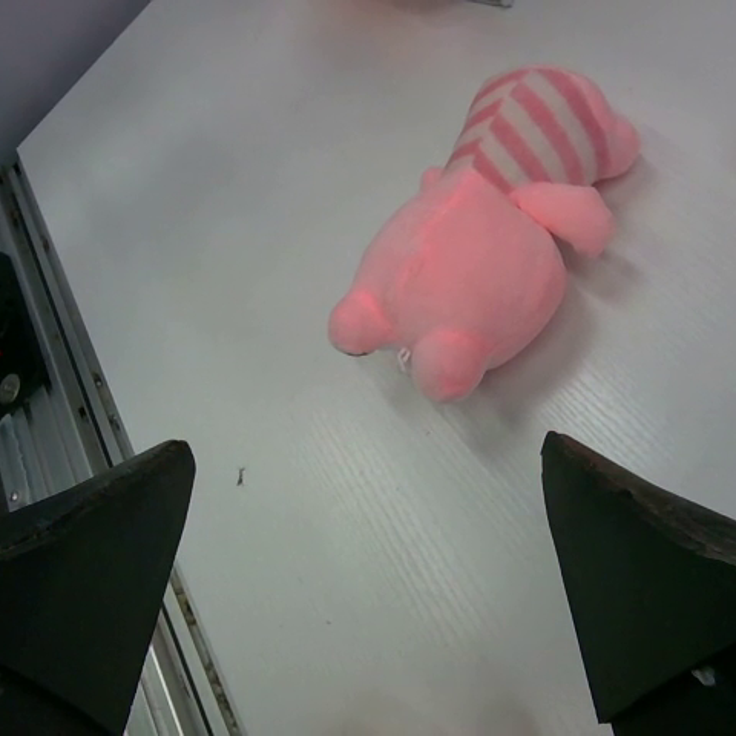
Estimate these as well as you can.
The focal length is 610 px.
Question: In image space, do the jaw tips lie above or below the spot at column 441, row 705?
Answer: above

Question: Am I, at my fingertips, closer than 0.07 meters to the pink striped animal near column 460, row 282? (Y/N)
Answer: N

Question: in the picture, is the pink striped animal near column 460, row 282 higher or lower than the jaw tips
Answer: higher

